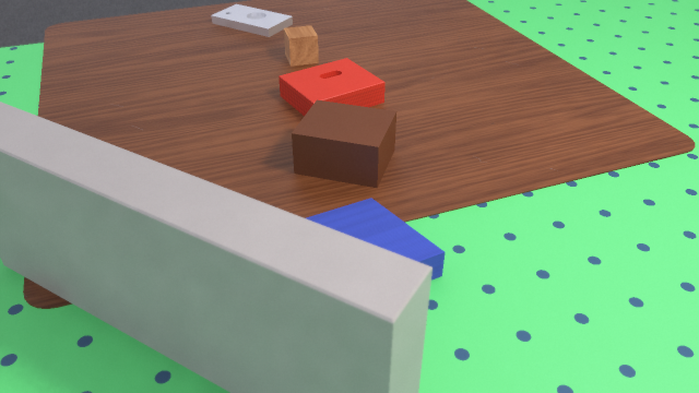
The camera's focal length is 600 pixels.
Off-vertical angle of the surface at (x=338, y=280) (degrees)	90
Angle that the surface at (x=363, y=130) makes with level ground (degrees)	0
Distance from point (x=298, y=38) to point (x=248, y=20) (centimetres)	10.7
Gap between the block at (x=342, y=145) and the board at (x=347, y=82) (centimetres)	2.1
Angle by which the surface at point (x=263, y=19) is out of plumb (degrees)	84
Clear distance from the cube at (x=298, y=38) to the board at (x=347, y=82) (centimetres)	4.0
